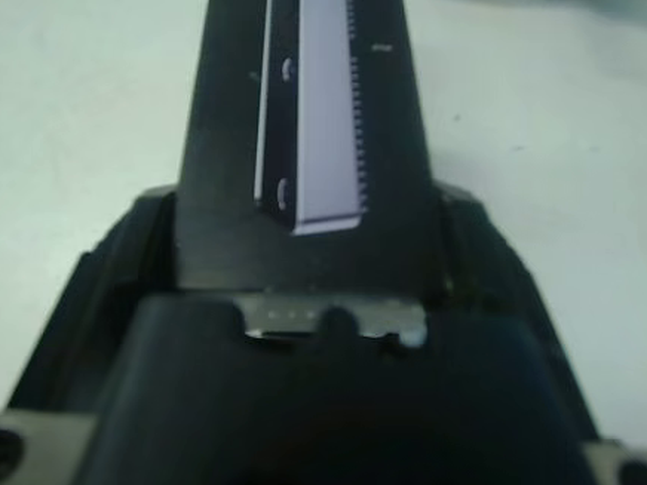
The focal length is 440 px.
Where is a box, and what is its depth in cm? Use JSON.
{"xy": [306, 195], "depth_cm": 9.4}
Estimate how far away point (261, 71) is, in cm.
11.1
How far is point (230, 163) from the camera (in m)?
0.098
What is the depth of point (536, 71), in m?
0.231
